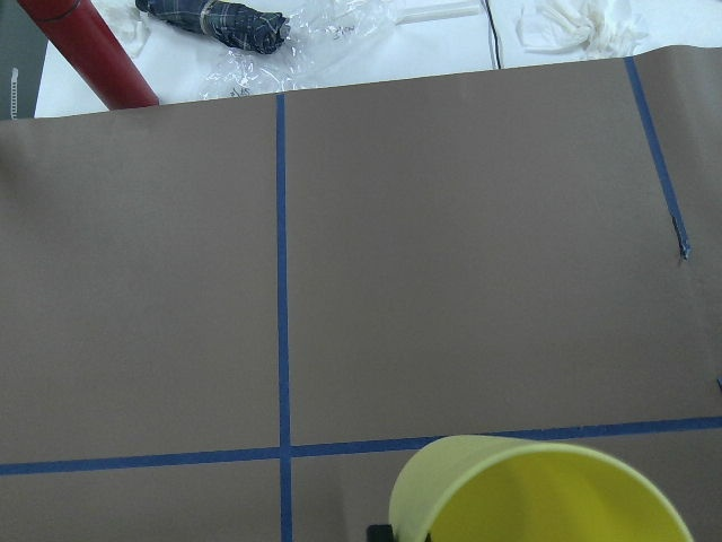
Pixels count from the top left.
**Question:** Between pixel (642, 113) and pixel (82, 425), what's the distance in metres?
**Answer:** approx. 0.660 m

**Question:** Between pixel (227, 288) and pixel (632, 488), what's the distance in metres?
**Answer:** approx. 0.434 m

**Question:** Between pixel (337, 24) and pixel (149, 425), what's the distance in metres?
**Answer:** approx. 0.612 m

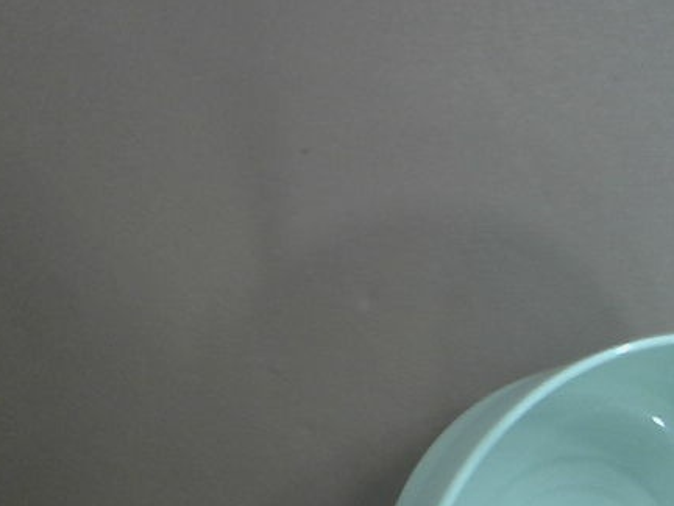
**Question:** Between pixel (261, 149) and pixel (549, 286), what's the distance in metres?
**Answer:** approx. 0.084 m

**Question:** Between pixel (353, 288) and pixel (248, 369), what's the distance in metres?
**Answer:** approx. 0.033 m

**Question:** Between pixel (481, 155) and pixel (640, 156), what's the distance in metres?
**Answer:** approx. 0.045 m

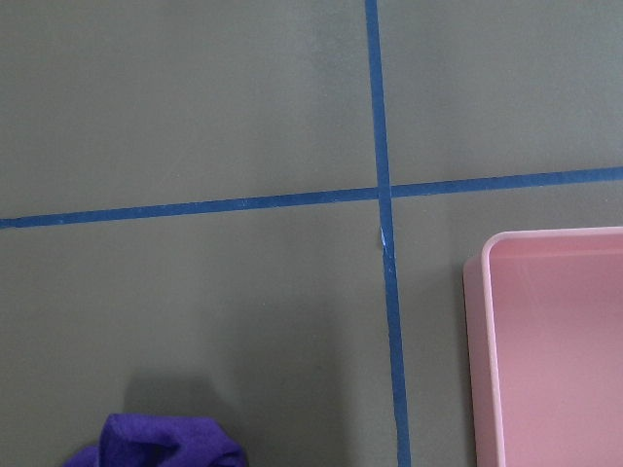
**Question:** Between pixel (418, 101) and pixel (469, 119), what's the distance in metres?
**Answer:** approx. 0.045 m

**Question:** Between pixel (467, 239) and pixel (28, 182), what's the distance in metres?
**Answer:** approx. 0.397 m

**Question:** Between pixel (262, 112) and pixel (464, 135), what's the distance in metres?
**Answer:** approx. 0.174 m

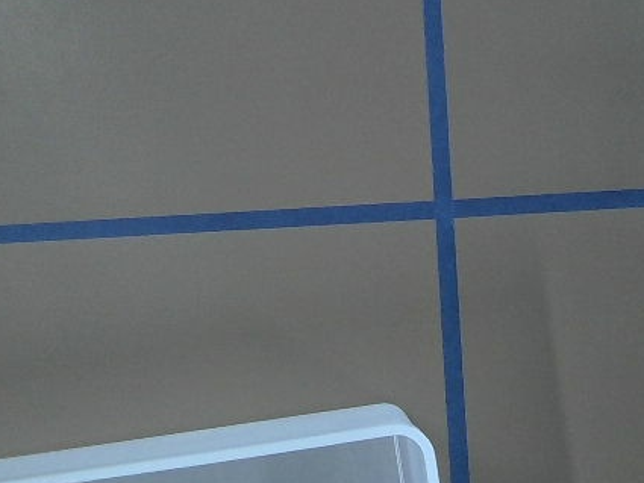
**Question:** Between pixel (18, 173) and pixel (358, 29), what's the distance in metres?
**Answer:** approx. 0.199 m

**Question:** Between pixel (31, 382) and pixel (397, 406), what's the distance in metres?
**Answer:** approx. 0.197 m

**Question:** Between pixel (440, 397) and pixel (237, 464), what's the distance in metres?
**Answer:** approx. 0.113 m

